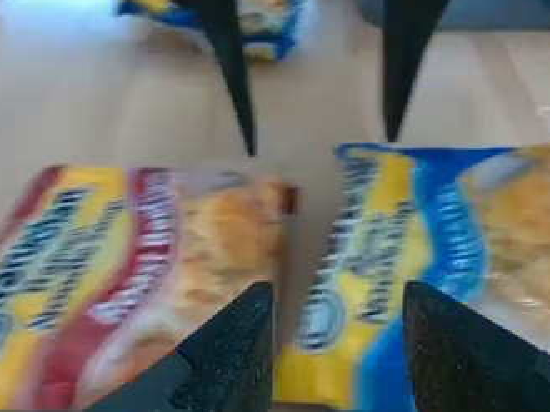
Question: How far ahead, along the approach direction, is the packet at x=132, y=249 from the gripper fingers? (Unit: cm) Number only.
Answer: 8.1

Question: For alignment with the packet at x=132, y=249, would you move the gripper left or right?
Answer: left

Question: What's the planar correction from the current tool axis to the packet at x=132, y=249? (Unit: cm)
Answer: 6.6 left and 2.5 down

